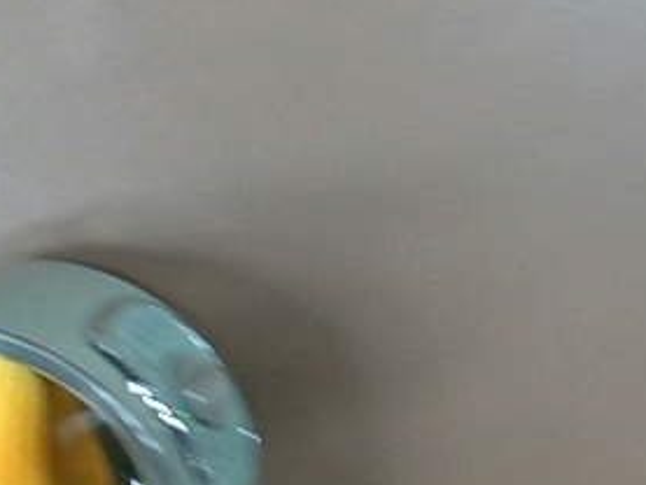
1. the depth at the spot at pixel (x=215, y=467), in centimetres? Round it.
49 centimetres.
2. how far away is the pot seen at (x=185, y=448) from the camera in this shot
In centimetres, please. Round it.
45 centimetres.
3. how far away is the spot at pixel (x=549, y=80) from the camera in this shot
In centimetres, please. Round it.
49 centimetres.
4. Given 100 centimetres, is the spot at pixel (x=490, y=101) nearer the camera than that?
Yes.
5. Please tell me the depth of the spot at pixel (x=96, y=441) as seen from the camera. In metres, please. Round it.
0.51 metres.
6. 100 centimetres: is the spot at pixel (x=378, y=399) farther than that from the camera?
No.
